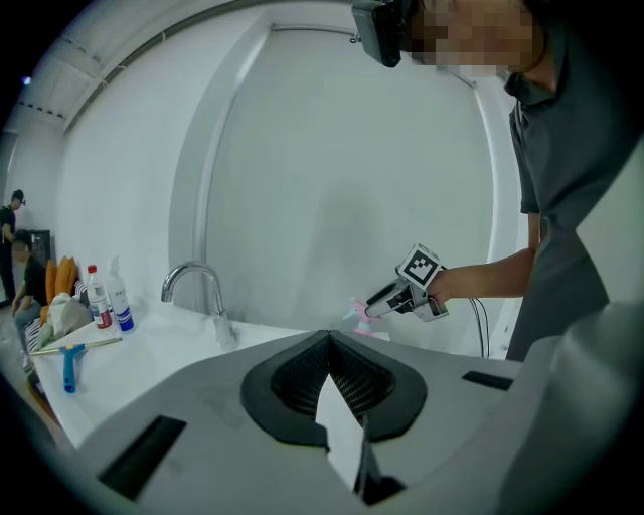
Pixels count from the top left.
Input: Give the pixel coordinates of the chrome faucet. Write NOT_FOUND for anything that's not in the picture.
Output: (223, 328)
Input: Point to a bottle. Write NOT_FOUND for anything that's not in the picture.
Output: (360, 313)
